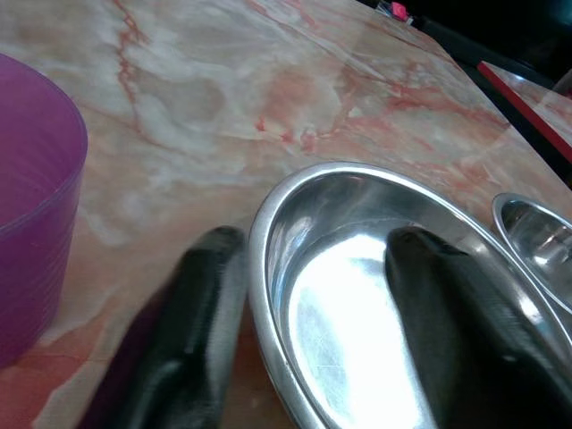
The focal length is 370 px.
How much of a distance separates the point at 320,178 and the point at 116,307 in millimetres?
109

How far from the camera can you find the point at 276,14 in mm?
478

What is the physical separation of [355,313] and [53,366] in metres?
0.13

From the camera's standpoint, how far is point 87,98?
22.4 centimetres

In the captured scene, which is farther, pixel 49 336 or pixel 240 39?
pixel 240 39

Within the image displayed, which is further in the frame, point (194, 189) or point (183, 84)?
point (183, 84)

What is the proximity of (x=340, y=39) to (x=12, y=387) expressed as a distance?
1.745 feet

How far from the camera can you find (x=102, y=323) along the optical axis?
0.454 feet

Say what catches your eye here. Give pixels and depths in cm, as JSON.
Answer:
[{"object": "bowl", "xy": [357, 313], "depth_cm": 18.1}]

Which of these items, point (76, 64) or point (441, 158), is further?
point (441, 158)

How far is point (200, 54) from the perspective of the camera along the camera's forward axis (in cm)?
32.0

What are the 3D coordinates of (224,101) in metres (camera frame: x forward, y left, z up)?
(0.284, 0.050, 0.089)

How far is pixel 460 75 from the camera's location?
2.214 ft

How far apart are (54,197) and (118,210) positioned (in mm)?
103

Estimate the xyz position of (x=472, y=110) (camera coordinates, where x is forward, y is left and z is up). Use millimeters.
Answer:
(548, -281, 158)

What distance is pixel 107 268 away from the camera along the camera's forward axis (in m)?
0.15

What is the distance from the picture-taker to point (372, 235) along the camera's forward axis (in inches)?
8.25

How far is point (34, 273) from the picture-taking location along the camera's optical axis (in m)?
0.09
